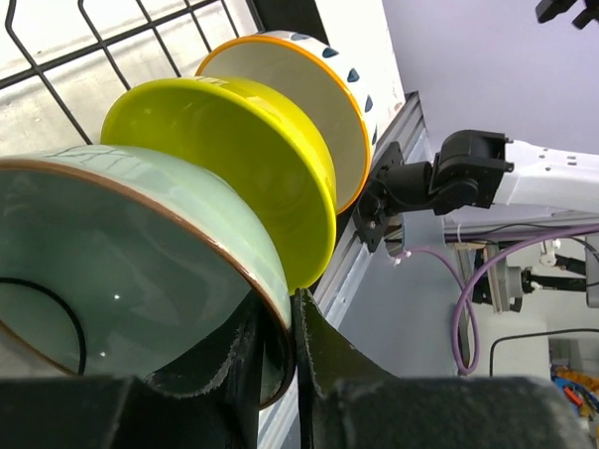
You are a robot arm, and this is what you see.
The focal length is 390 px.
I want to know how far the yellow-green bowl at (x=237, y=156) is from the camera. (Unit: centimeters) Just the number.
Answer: 17.3
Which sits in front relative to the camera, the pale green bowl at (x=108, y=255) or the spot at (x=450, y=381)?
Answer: spot at (x=450, y=381)
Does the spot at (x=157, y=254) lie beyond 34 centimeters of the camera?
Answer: no
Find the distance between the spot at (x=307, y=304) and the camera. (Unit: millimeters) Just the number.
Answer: 119
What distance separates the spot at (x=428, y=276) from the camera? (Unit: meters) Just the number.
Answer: 0.706
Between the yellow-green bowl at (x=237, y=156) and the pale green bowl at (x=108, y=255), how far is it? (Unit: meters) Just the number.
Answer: 0.070
